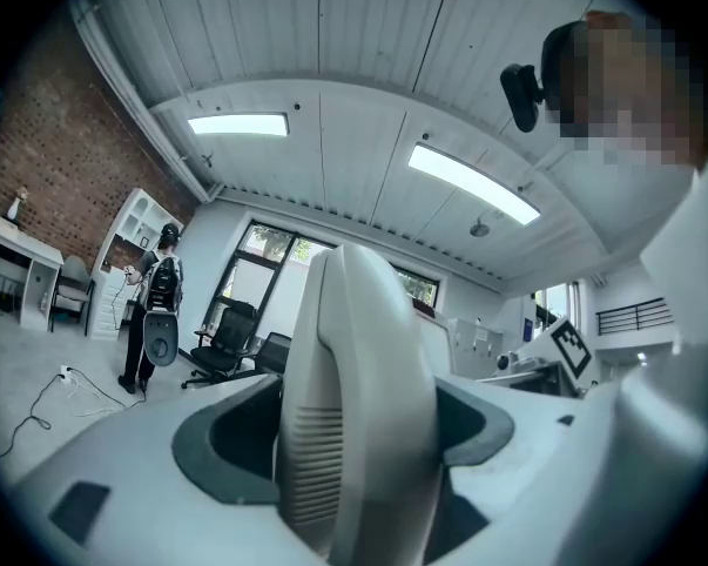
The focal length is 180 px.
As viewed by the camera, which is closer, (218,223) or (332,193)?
(332,193)

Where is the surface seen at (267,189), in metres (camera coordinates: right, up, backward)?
(-1.410, 1.529, -2.497)

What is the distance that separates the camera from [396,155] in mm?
1433

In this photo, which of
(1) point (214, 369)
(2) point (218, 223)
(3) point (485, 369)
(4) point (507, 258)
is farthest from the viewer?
(2) point (218, 223)

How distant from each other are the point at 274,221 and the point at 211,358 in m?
2.293

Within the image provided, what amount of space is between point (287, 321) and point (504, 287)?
3810 millimetres

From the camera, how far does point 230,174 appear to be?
2.271m

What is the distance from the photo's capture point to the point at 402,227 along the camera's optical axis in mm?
2451

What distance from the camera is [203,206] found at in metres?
2.558

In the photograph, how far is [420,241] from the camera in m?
2.613

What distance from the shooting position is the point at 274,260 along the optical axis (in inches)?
111.60

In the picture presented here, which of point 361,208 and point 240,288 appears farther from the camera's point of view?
point 240,288

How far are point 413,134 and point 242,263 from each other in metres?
3.074

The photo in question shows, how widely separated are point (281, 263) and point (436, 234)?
95.61 inches

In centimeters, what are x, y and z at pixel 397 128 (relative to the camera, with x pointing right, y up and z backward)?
(36.8, 130.0, -117.9)

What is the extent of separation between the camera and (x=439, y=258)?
265.9 centimetres

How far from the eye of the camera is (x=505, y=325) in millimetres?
2562

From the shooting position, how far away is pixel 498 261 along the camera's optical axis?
2.257m

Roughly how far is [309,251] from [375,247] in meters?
1.119

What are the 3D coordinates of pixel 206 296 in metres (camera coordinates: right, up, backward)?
(-2.327, -0.209, -2.275)

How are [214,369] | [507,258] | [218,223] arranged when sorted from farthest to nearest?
[218,223], [507,258], [214,369]

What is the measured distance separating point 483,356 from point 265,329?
3.149 metres

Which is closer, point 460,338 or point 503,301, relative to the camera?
point 460,338
